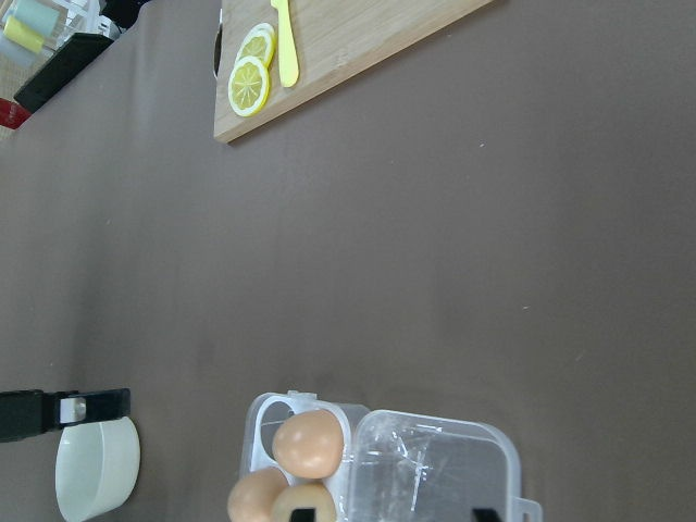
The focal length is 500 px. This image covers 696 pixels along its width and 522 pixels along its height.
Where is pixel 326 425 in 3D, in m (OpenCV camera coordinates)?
(-0.015, 0.107, 0.325)

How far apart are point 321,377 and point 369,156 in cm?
17.8

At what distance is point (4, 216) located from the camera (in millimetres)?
1096

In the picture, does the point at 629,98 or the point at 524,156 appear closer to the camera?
the point at 629,98

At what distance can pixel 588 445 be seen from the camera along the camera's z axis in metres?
0.257

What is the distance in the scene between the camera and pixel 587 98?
11.55 inches

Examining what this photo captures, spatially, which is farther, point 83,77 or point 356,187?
point 83,77

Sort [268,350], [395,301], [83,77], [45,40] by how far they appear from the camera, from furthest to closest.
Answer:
[45,40] → [83,77] → [268,350] → [395,301]

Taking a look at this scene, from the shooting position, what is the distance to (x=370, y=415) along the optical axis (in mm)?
324

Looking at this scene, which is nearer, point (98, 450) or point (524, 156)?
point (524, 156)

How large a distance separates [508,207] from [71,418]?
33.5 centimetres

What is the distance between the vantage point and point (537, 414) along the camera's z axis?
276 millimetres

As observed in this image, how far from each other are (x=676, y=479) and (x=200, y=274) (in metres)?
0.437

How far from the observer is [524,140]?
0.314 m

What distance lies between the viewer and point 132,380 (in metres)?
0.581

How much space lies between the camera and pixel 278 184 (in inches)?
18.58

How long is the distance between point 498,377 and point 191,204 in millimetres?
404

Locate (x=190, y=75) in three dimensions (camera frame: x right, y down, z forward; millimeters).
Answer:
(-200, -232, 634)

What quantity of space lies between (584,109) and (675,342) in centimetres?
13.9

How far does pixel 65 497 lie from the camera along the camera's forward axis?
54.7 cm

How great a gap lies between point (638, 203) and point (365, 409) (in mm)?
212

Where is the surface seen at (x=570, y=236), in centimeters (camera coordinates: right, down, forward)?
(12.5, -1.3, 28.4)

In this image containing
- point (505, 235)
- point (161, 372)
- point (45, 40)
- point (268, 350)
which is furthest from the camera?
point (45, 40)
